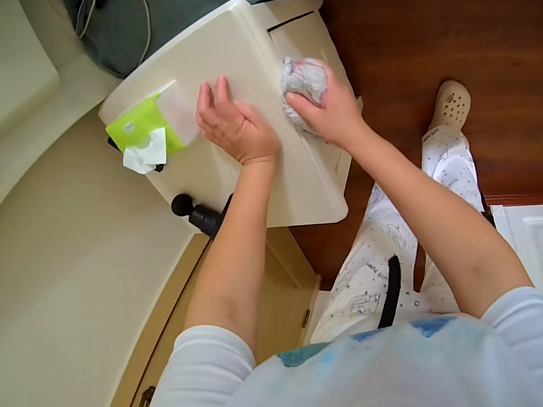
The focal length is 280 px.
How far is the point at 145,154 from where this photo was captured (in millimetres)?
375

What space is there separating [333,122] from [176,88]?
22.9 centimetres

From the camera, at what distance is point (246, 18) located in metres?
0.284

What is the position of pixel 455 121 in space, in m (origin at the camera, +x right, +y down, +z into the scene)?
(0.502, -0.246, 0.641)

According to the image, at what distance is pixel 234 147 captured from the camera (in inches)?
14.92

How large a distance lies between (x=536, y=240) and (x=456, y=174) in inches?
16.07

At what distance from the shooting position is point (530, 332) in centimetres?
12.3

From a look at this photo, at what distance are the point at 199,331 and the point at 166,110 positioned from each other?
11.74 inches

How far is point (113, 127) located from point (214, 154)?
0.182 metres

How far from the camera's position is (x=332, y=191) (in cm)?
43.9

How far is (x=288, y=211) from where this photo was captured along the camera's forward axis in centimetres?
50.2

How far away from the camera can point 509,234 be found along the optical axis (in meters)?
0.634

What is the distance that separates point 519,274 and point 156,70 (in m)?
0.520

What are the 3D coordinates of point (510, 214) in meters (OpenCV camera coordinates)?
(0.771, 0.011, 0.669)

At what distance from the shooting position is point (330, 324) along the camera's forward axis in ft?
1.541

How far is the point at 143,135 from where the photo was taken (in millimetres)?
371

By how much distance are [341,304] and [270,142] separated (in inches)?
12.62

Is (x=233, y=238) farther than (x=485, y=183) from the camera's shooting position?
No

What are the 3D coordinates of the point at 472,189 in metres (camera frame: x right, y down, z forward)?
(0.440, -0.045, 0.506)
